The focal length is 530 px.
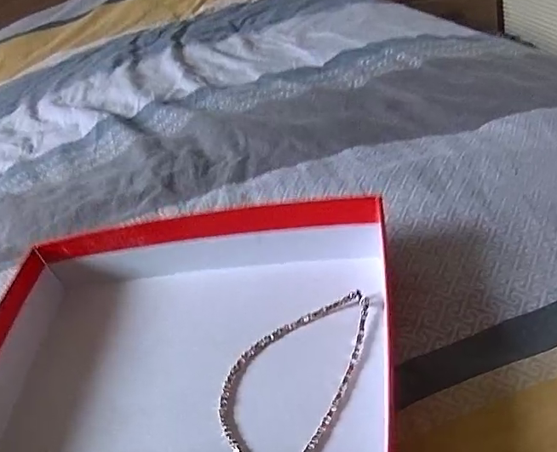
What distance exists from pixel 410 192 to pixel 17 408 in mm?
254

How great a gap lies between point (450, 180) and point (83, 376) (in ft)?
0.79

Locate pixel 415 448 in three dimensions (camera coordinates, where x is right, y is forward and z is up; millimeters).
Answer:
(52, 179, -81)

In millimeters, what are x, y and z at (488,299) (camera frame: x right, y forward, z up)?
(98, 230, -30)

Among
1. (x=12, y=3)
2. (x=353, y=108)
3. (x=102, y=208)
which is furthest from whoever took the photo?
(x=12, y=3)

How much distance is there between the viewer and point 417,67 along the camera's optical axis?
0.50 meters

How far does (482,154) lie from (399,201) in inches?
3.12

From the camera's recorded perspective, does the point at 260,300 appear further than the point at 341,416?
Yes

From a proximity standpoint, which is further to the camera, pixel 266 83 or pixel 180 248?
pixel 266 83

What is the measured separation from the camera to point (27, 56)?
4.028 ft

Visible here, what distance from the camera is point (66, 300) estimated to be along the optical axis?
0.984 ft

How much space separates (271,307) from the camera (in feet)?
0.86

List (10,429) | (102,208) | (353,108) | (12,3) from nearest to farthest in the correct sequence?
(10,429) → (102,208) → (353,108) → (12,3)

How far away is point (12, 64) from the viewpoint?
1221mm

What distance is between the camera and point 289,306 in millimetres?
259

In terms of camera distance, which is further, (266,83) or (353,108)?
(266,83)

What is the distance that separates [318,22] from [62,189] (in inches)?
20.30

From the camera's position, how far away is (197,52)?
80.5cm

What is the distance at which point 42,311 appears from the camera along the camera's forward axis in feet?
0.94

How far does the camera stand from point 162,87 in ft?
2.12

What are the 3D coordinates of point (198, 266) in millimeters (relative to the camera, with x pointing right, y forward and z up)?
(-44, 292, -22)

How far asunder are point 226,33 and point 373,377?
31.75 inches

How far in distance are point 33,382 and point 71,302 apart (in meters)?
0.06
